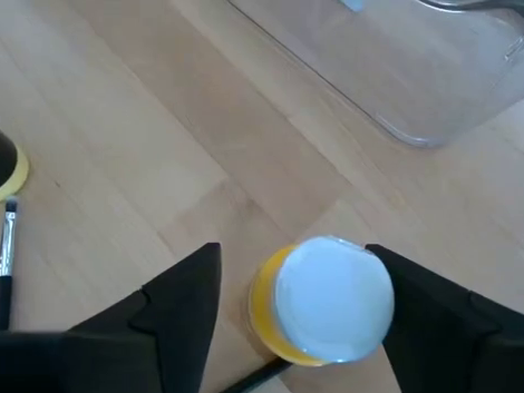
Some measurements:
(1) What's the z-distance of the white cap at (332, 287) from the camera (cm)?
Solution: Approximately 7.8 centimeters
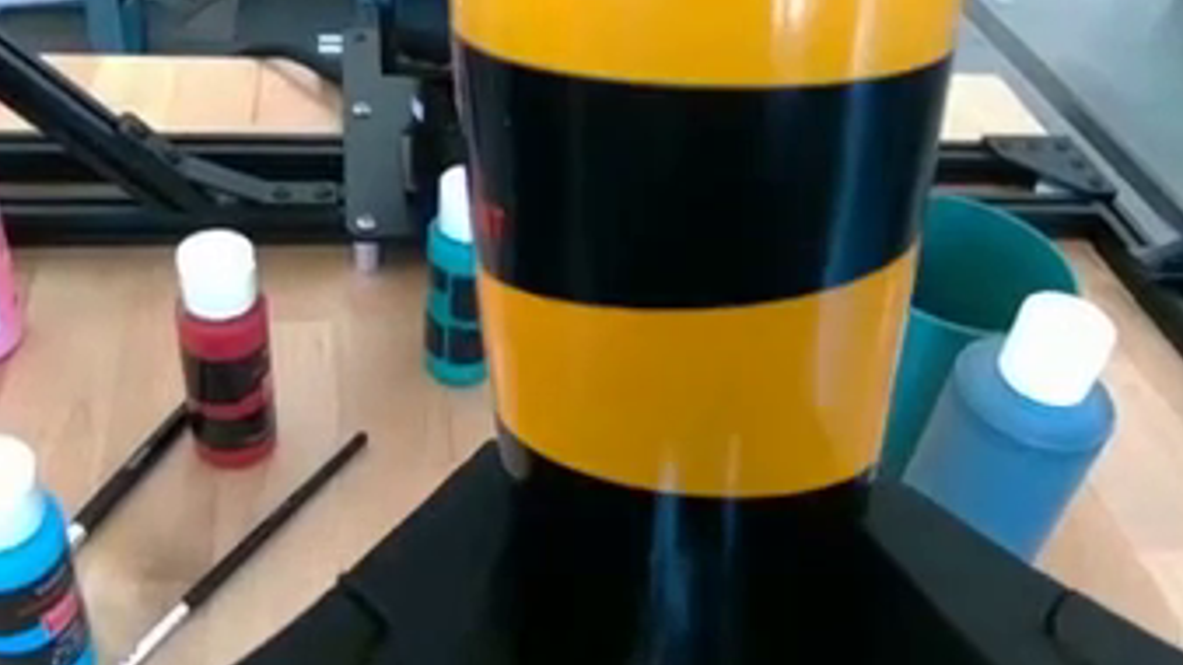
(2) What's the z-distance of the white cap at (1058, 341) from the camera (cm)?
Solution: Approximately 33.0 centimeters
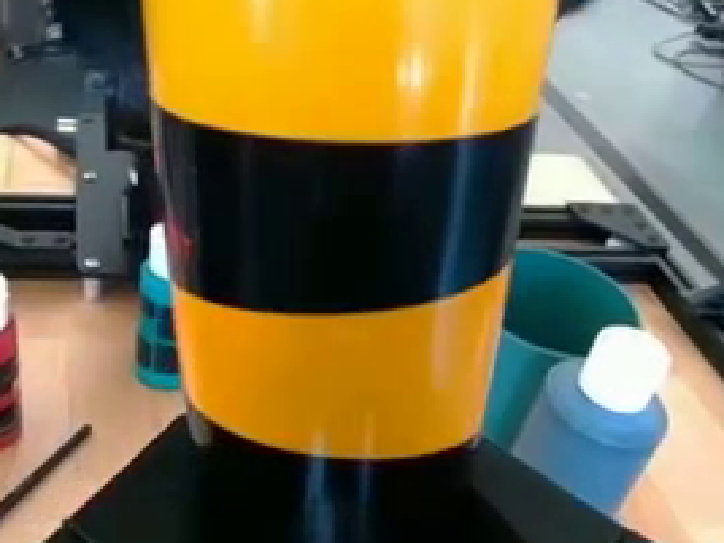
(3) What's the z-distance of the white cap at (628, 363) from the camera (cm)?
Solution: Approximately 33.2 centimeters
